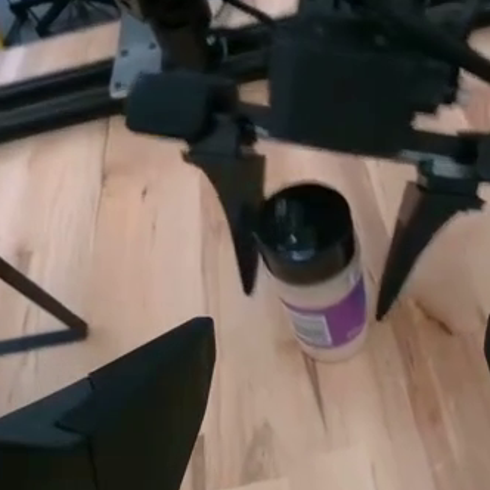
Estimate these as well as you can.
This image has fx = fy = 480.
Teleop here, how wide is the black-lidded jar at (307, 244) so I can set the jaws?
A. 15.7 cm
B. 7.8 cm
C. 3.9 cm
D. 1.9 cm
C

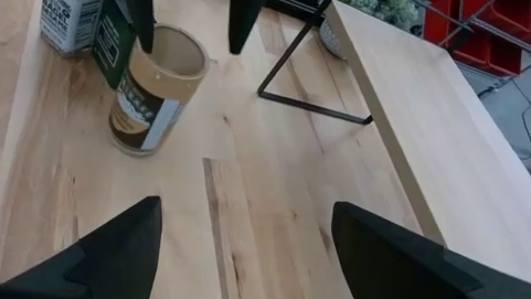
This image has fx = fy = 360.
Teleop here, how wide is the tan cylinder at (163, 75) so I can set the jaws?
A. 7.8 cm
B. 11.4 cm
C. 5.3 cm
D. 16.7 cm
C

